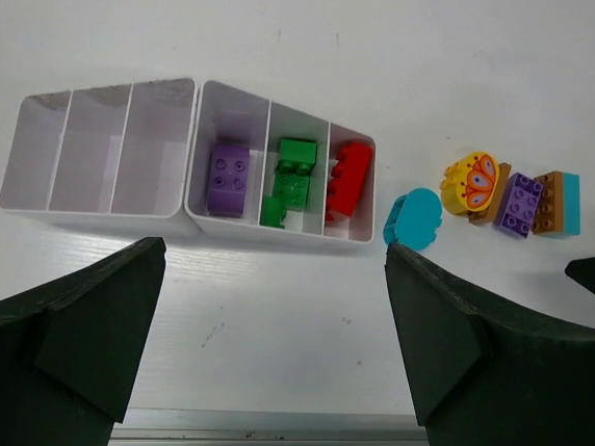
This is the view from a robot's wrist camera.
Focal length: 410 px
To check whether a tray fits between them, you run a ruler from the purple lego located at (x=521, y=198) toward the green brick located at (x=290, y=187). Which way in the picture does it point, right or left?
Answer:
left
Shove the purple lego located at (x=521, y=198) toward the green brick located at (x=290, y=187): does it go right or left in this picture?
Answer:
left
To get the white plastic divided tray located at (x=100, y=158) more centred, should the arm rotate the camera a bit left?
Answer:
yes
